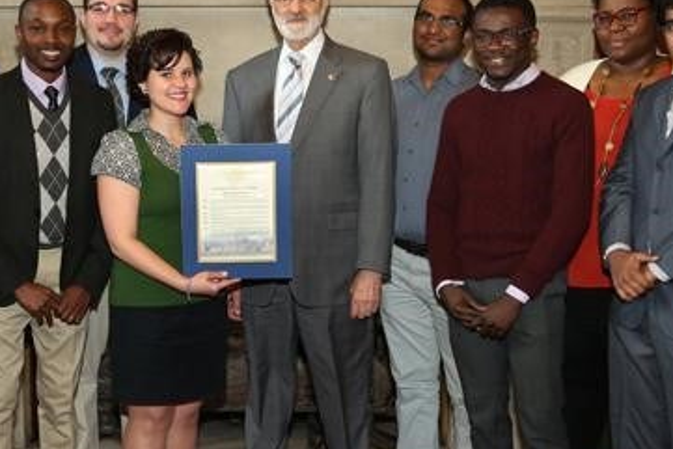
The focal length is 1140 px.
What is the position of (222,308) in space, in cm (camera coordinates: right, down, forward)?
(-35, 26, 351)

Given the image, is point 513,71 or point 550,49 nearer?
point 513,71

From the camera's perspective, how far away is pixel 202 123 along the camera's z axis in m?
3.51

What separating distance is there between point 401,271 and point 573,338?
0.61m

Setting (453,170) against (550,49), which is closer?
(453,170)

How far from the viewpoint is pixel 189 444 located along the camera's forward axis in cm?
355

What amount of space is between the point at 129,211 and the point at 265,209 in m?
0.40

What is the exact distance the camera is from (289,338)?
366 centimetres

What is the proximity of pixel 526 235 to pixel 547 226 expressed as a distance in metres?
0.07

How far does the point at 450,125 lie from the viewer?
3389 millimetres

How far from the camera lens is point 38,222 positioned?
130 inches

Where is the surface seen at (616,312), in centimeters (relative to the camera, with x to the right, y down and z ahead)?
(81, 26, 338)

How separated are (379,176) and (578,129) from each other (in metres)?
0.63

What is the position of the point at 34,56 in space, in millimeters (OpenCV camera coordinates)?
(-893, -497, 3341)

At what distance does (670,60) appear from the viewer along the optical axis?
11.9ft

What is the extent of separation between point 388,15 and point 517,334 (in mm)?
2053

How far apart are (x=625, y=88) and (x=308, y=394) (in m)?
2.01

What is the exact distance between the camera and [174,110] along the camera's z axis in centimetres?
329

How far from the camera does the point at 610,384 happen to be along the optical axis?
3.45 m

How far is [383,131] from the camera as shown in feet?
11.6
